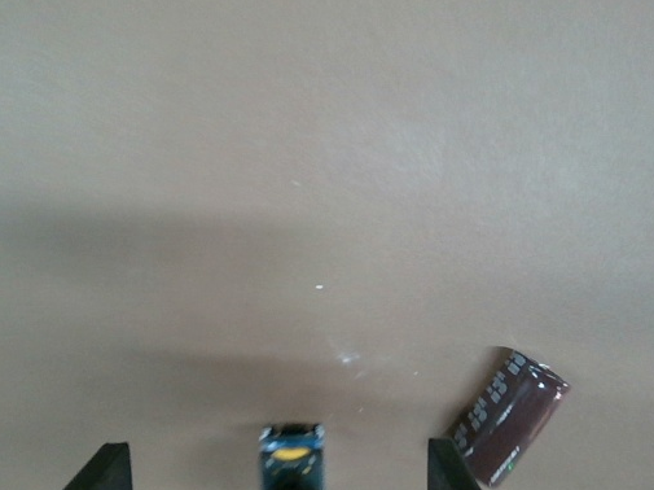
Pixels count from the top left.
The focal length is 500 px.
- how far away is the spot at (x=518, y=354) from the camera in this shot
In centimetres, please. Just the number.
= 24.3
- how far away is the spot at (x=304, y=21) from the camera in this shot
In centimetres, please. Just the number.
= 23.0
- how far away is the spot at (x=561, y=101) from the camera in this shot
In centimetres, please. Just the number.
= 24.1
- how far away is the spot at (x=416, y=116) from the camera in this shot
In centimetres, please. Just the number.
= 23.8
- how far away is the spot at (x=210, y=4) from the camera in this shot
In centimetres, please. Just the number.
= 22.7
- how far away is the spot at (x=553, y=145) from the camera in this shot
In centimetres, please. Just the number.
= 24.3
